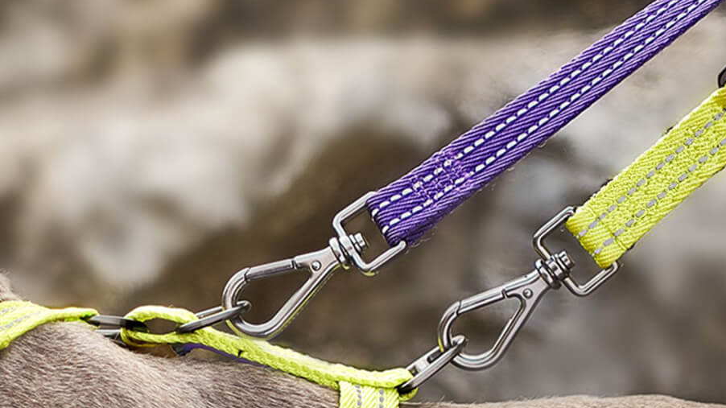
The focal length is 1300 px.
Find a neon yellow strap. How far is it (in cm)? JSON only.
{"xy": [256, 352], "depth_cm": 43.2}
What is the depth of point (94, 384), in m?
0.405
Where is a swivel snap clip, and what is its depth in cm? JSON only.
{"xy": [309, 264], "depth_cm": 41.7}
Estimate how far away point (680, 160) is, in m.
0.430
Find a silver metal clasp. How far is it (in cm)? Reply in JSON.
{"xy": [510, 290], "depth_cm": 42.5}
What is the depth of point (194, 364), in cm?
44.0
